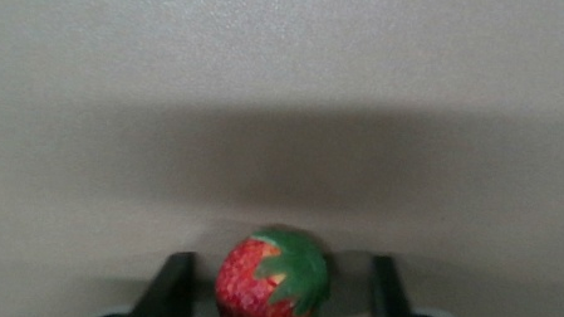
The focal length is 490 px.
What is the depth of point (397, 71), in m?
0.15
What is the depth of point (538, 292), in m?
0.16
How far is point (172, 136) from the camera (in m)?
0.15
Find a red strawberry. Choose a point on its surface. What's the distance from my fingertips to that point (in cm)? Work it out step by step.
Where the fingertips would meet: pixel (279, 280), depth: about 16.4 cm
Red strawberry: pixel (271, 286), depth: about 13.1 cm
Ahead = object depth - fingertip depth = 13.1 - 16.4 = -3.3 cm
Right of the fingertips: about 0.0 cm
Down from the fingertips: about -1.1 cm
Straight-line distance = sqrt(ahead^2 + right^2 + down^2) = sqrt((-3.3)^2 + 0.0^2 + (-1.1)^2) = 3.5 cm
